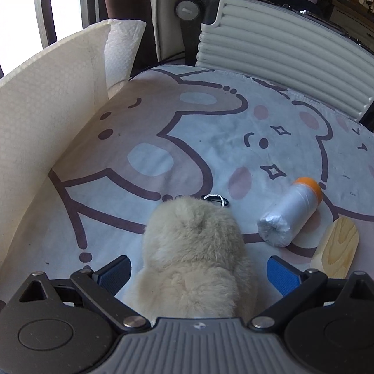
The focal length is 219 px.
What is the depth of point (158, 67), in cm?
40.3
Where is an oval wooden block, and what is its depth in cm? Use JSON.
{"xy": [336, 248], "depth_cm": 21.2}
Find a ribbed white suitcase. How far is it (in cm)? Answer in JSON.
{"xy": [287, 46], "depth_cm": 32.3}
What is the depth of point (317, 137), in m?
0.343
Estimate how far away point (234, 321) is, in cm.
6.1
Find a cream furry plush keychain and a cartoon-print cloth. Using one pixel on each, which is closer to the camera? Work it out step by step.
Cream furry plush keychain: pixel (193, 257), depth ~ 14.6 cm
Cartoon-print cloth: pixel (199, 134), depth ~ 30.3 cm
Compare the depths: 14.6 < 30.3
Answer: cream furry plush keychain
